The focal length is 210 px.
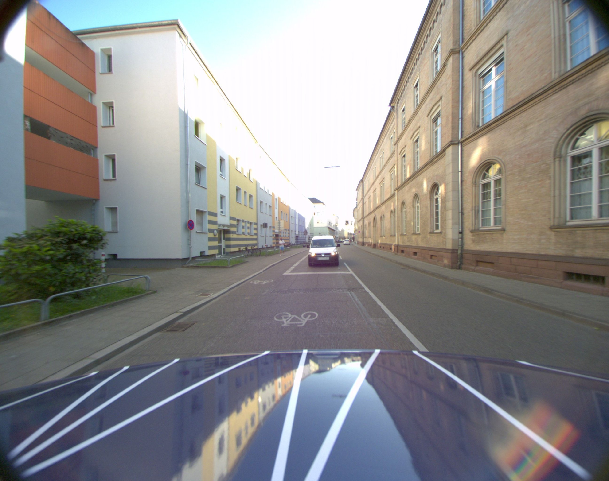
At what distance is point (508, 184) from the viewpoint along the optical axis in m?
7.62

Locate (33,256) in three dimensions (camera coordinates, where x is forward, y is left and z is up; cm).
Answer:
(426, 541, -26)

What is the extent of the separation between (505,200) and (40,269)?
13314 millimetres

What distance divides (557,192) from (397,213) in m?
12.9

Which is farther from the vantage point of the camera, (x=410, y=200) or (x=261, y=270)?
(x=410, y=200)

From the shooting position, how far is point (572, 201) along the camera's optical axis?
610cm

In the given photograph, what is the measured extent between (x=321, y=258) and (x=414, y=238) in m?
7.63

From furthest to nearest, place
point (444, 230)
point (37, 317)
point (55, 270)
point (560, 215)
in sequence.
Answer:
point (444, 230)
point (560, 215)
point (55, 270)
point (37, 317)

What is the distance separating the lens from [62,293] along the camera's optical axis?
4574mm

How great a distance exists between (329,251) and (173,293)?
7.93 metres

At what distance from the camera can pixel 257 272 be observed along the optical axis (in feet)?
36.4

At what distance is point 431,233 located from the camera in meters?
12.4

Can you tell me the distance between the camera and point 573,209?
610cm

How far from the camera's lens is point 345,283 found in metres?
8.01

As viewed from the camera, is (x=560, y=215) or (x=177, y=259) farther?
(x=177, y=259)

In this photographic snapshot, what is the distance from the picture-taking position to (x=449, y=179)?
10185 mm

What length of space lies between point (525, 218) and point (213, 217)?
1521 cm

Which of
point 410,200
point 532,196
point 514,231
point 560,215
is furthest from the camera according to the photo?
point 410,200

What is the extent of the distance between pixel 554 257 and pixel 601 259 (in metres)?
0.99

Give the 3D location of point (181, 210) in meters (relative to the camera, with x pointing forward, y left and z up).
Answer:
(11.05, 6.41, 1.66)

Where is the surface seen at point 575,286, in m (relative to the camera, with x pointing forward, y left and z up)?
(5.78, -7.27, -1.19)

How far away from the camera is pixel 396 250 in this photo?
1934cm

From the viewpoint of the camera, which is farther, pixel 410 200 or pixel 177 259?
pixel 410 200
